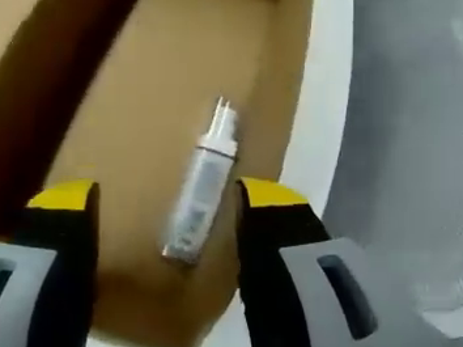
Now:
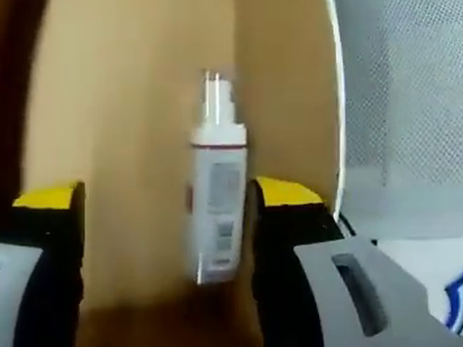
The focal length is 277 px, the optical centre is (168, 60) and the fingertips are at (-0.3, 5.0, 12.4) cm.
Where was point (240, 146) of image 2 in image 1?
[229, 156]
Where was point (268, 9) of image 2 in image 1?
[276, 64]
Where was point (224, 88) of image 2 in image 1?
[230, 114]
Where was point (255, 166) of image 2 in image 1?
[237, 173]
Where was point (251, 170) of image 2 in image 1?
[234, 175]
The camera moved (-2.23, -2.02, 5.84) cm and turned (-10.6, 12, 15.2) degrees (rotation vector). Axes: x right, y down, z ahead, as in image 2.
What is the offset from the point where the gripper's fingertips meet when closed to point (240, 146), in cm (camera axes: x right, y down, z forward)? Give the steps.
Match in image 1: (229, 156)
Lens distortion: small
Corrected for the turn = (229, 156) rotated by (10.6, -12, -15.2) degrees = (184, 90)
Parallax in x = 184 - 240 = -56 px
Pixels from centre = 184 - 168 = 16 px
Depth = (focal length · move right - pixels from centre · move ahead) / parallax = (277 · (-2.23) - 16 · 5.84) / (-56) = (-617.71 - 93.44) / (-56) = -711.15 / (-56) = 12.7 cm
Right of the camera ≈ 3.5 cm
Down from the camera ≈ 4.2 cm
From the fingertips = (right, down, depth) - fingertips = (3.5, 4.2, 12.7) - (-0.3, 5.0, 12.4) = (3.8, -0.8, 0.3) cm
Between the fingers? maybe
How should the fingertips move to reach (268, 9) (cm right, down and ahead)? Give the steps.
Match in image 1: (276, 64)
Lens distortion: small
Corrected for the turn = (276, 64) rotated by (10.6, -12, -15.2) degrees = (206, -6)
Parallax in x = 206 - 268 = -62 px
Pixels from centre = 206 - 168 = 38 px
Depth = (focal length · move right - pixels from centre · move ahead) / parallax = (277 · (-2.23) - 38 · 5.84) / (-62) = (-617.71 - 221.92) / (-62) = -839.63 / (-62) = 13.5 cm
Right of the camera ≈ 5.2 cm
Down from the camera ≈ -2.6 cm
From the fingertips = (right, down, depth) - fingertips = (5.2, -2.6, 13.5) - (-0.3, 5.0, 12.4) = (5.5, -7.6, 1.1) cm
Between the fingers? no
